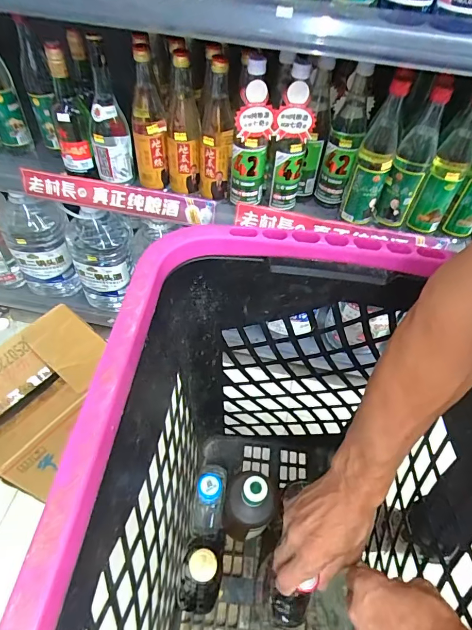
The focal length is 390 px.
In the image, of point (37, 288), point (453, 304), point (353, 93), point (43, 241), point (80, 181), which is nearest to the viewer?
point (453, 304)

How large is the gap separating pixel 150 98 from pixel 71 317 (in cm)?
47.7

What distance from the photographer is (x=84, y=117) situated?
27.59 inches

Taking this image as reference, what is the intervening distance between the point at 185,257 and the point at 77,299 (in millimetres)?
805

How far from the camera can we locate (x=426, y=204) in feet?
2.307

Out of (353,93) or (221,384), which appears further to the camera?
(353,93)

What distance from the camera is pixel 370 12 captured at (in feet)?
1.650

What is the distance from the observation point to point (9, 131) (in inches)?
31.83

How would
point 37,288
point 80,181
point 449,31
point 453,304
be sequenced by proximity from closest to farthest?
1. point 453,304
2. point 449,31
3. point 80,181
4. point 37,288

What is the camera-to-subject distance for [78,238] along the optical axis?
95.0cm

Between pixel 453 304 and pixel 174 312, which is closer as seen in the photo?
pixel 453 304

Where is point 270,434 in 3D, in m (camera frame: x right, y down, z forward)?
(0.062, 0.214, 0.691)

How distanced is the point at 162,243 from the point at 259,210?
0.434 metres

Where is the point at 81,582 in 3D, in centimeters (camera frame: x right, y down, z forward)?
(-10.0, 17.3, 24.8)

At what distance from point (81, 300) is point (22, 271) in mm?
158

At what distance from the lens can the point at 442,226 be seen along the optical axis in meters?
0.737

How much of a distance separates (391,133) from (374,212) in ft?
0.468

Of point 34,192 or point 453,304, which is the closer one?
point 453,304

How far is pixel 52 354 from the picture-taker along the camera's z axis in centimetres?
82.6

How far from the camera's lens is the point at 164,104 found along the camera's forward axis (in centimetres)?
72.6

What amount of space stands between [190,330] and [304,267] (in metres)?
0.158

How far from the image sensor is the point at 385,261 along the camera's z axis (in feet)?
1.285

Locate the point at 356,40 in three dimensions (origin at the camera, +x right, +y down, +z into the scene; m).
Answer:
(0.163, -0.372, 0.522)
